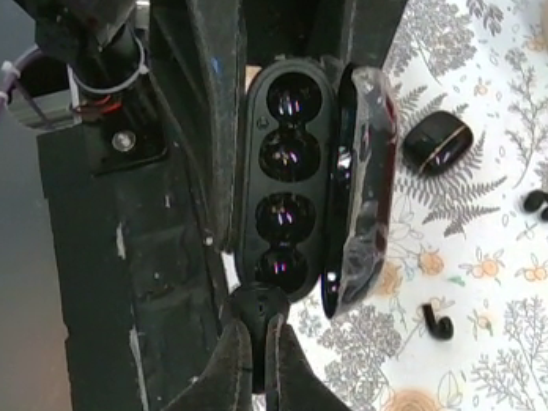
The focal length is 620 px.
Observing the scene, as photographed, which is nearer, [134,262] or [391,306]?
[391,306]

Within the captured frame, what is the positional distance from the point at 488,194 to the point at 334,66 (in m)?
0.35

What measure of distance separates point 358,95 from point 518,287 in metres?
0.36

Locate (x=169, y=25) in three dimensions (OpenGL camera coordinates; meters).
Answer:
(-0.032, 0.055, -0.194)

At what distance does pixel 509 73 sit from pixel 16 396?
47.5cm

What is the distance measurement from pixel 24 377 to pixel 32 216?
0.14 metres

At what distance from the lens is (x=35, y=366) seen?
46.5cm

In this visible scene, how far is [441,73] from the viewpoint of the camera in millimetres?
538

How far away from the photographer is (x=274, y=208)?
0.17m

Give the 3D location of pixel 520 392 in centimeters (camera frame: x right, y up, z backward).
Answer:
(17.3, -13.2, -42.6)

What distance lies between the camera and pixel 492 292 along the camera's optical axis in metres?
0.46

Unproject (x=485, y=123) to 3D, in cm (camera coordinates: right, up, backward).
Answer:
(17.3, 6.6, -51.4)

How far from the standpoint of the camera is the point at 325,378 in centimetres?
44.2

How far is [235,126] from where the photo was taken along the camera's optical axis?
0.547 feet

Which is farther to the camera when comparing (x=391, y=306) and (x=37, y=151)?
(x=37, y=151)

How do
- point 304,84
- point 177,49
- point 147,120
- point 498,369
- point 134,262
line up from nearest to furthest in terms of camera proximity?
point 304,84, point 177,49, point 498,369, point 134,262, point 147,120

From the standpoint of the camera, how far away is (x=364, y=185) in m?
0.15

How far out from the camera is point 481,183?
1.617 ft

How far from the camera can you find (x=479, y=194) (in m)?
0.49

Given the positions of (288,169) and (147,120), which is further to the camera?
(147,120)

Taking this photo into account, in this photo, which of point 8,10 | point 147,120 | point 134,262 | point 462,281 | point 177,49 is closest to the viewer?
point 177,49

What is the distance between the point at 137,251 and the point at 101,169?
8.2cm

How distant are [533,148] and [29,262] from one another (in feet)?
1.37
